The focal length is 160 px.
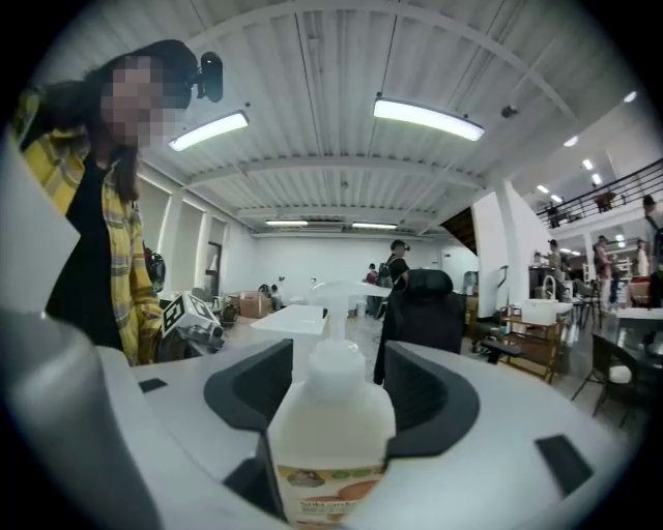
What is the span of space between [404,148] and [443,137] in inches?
22.88

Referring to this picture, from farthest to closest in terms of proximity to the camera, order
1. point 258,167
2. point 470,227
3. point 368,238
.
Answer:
point 368,238
point 470,227
point 258,167

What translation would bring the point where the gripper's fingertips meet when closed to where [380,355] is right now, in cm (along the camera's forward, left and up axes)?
(78.0, -29.4, -51.7)

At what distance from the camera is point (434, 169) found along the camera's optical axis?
206.0cm

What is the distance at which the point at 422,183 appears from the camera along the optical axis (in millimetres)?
2630

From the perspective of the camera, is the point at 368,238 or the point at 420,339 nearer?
the point at 420,339

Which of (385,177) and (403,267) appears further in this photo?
(385,177)

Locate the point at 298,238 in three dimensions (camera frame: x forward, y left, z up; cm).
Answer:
(528.8, 125.6, 93.0)

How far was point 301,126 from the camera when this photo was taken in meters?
1.58

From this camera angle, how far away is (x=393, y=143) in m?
1.79

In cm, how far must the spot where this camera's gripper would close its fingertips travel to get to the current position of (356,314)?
501.1

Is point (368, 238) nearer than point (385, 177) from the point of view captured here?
No

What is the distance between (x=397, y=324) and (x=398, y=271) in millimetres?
1327

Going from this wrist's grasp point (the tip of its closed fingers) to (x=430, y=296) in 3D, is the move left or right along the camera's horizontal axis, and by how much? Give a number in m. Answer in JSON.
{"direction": "right", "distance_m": 0.621}

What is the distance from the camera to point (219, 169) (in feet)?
7.32

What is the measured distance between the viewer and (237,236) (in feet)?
14.92

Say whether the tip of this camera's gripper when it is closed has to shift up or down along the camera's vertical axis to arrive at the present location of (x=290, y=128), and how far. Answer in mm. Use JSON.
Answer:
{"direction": "up", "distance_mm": 1826}

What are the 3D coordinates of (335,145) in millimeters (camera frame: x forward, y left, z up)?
(1913, 1, 1718)

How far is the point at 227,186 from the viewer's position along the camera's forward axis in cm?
285.6

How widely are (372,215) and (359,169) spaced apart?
5.973ft

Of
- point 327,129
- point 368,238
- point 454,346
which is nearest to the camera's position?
point 454,346

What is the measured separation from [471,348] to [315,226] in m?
4.94

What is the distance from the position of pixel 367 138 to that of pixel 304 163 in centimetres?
101.1

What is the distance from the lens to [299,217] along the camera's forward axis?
15.159 feet

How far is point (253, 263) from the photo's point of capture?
212.96 inches

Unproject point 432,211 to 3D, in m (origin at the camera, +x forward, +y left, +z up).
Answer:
(3.673, -2.605, 1.442)

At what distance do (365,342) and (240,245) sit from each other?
468.3 cm
